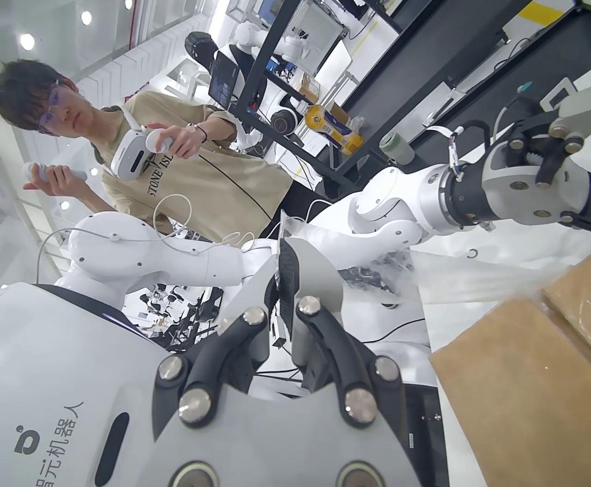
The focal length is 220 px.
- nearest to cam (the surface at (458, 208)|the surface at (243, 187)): the surface at (458, 208)
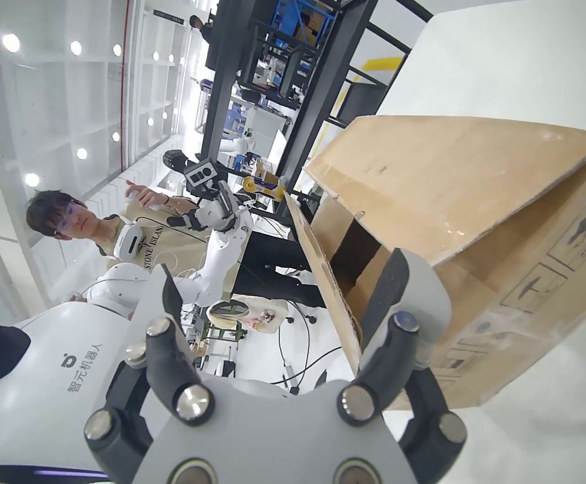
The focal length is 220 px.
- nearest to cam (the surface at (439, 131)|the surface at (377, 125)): the surface at (439, 131)
